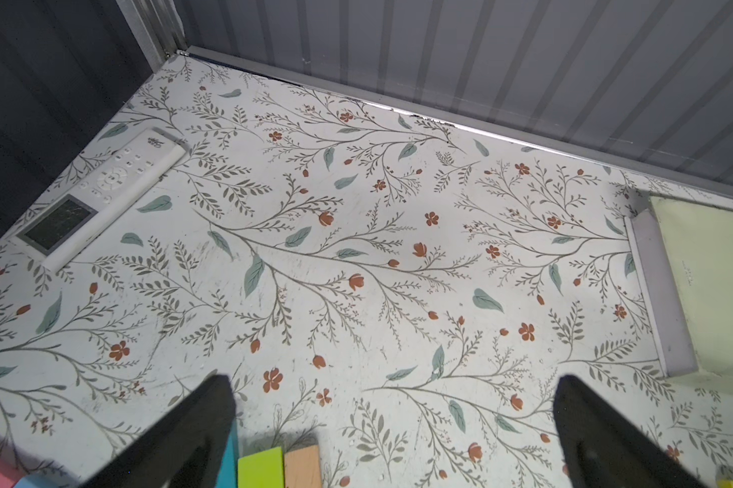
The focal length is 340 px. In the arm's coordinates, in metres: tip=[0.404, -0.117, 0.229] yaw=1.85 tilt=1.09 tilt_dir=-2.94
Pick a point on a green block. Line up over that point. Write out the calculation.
Green block: pixel (263, 467)
Spot straight below the gripper: (352, 433)
Gap right in the picture ≈ -0.063 m
Gap up in the picture ≈ -0.019 m
Picture right, in the arm's axes = (cos(yaw), sin(yaw)) = (cos(1.85), sin(1.85)) = (-0.276, 0.961)
Picture up, in the arm's axes = (-sin(yaw), cos(yaw)) = (-0.961, -0.276)
Move = gap right · picture right + gap up · picture up = -0.063 · (-0.276, 0.961) + (-0.019) · (-0.961, -0.276) = (0.036, -0.055) m
Goal = tip + move = (0.404, -0.117) + (0.036, -0.055) = (0.440, -0.172) m
Distance to move = √(0.036² + (-0.055)²) = 0.066 m
Already lined up (within 0.02 m)? 0.066 ≥ 0.02, so no
